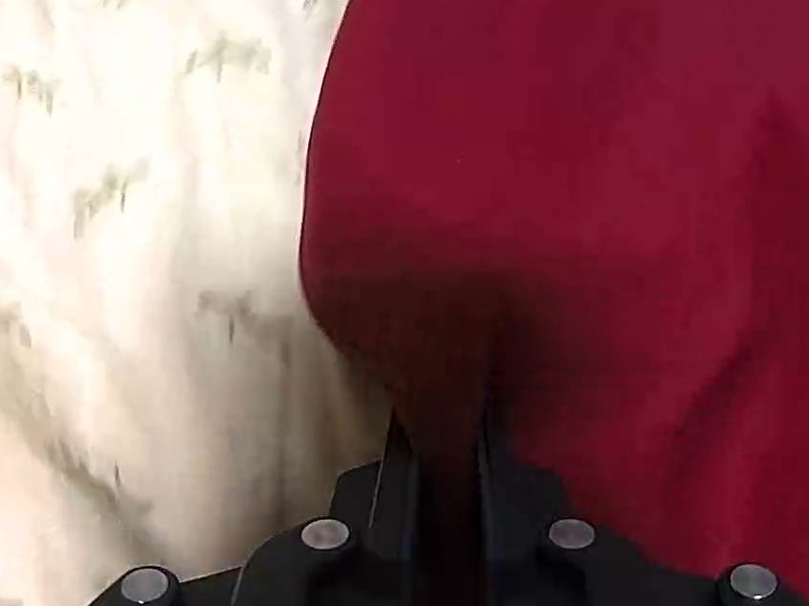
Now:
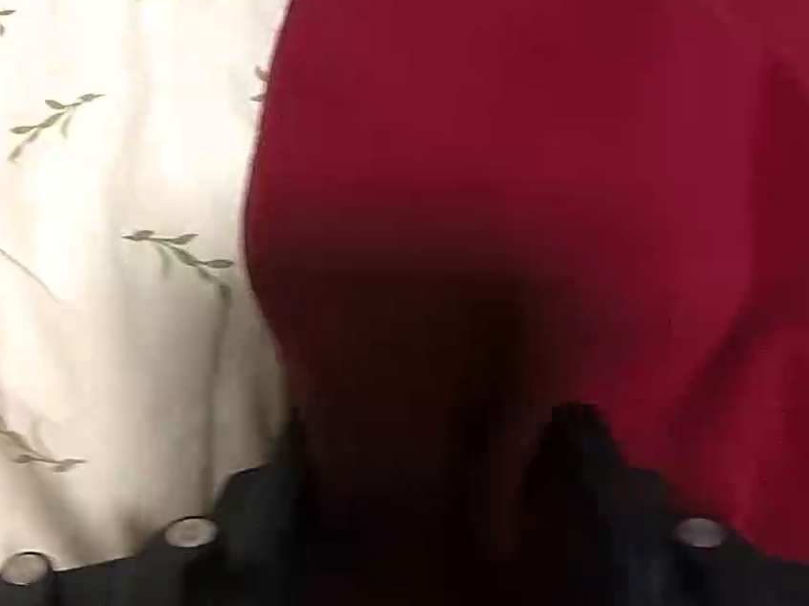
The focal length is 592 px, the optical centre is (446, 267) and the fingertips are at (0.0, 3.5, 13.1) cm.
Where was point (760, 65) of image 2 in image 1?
[756, 93]
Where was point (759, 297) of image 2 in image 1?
[756, 320]
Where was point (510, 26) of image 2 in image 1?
[527, 87]
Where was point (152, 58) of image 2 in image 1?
[198, 130]
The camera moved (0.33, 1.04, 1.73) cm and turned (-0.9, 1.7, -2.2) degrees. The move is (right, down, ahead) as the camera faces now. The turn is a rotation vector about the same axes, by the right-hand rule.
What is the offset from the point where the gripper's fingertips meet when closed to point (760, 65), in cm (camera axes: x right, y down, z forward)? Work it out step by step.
Same point in image 1: (756, 93)
Lens distortion: too large to triangulate
Depth by eye: about 16.8 cm
Right of the camera: about 10.4 cm
Down from the camera: about -6.7 cm
Offset = (right, down, depth) - fingertips = (10.4, -6.7, 16.8) - (0.0, 3.5, 13.1) = (10.4, -10.2, 3.7) cm
Would closing now pinch that exact spot? no
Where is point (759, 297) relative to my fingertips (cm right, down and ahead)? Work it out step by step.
Same point in image 1: (756, 320)
Lens distortion: too large to triangulate
Depth by eye: about 13.0 cm
Right of the camera: about 7.6 cm
Down from the camera: about 0.7 cm
Offset = (right, down, depth) - fingertips = (7.6, 0.7, 13.0) - (0.0, 3.5, 13.1) = (7.6, -2.8, -0.1) cm
Would closing now pinch that exact spot? no
